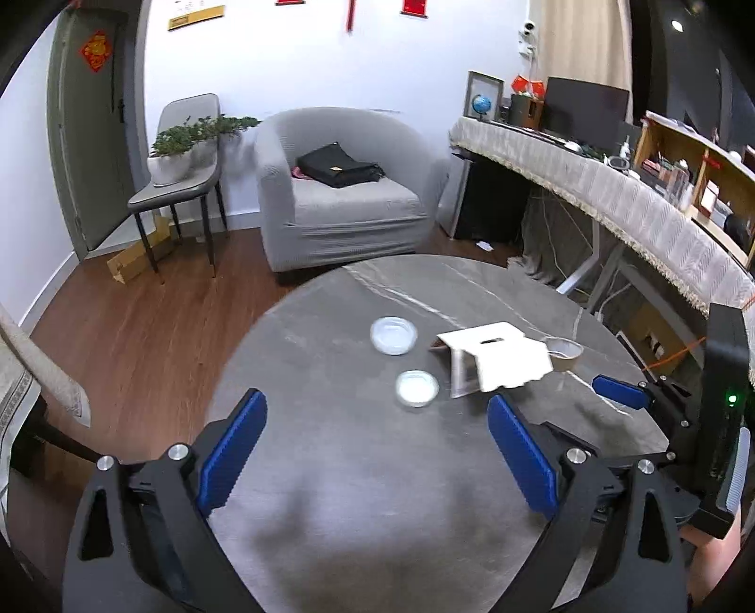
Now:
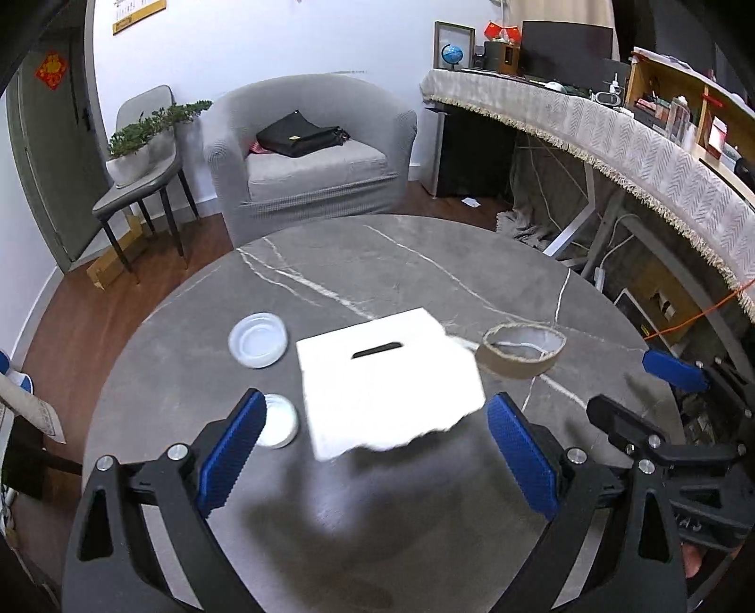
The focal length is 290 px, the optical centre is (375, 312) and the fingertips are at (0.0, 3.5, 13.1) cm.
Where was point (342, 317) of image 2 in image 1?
[445, 325]
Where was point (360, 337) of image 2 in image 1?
[477, 334]
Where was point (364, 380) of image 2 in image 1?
[493, 356]
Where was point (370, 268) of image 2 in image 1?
[455, 295]
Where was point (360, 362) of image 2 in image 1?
[488, 345]
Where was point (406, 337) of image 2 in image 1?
[504, 336]
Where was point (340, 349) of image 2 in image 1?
[470, 339]
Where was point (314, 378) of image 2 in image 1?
[468, 351]
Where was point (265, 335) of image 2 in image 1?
[397, 333]
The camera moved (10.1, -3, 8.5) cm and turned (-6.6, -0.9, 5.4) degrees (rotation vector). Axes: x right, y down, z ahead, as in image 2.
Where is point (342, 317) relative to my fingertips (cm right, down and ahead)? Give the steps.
Same point in image 1: (445, 325)
Lens distortion: small
With the camera's turn undone = (445, 325) rotated by (6.6, 0.9, -5.4) degrees = (449, 285)
Disparity in x = 449 - 342 = 107 px
Pixels from centre = 449 - 375 = 74 px
Depth = (focal length * move right - pixels from centre * move ahead) / disparity = (290 * 10.1 - 74 * 8.5) / 107 = (2929 - 629) / 107 = 2300 / 107 = 21.5 cm
Right of the camera = (x - centre x) * depth / focal length = (342 - 375) * 21.5 / 290 = -2.4 cm
Down from the camera = (y - centre y) * depth / focal length = (317 - 312) * 21.5 / 290 = 0.4 cm
Offset = (right, down, depth) - fingertips = (-2.4, 0.4, 21.5) - (0.0, 3.5, 13.1) = (-2.4, -3.1, 8.4) cm
Between the fingers? no
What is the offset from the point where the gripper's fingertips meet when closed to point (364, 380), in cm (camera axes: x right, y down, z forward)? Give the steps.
Same point in image 1: (493, 356)
Lens distortion: too large to triangulate
Estimated depth ≈ 11.8 cm
Right of the camera = (x - centre x) * depth / focal length = (364 - 375) * 11.8 / 290 = -0.4 cm
Down from the camera = (y - centre y) * depth / focal length = (380 - 312) * 11.8 / 290 = 2.8 cm
Offset = (right, down, depth) - fingertips = (-0.4, 2.8, 11.8) - (0.0, 3.5, 13.1) = (-0.4, -0.7, -1.3) cm
Between the fingers? yes
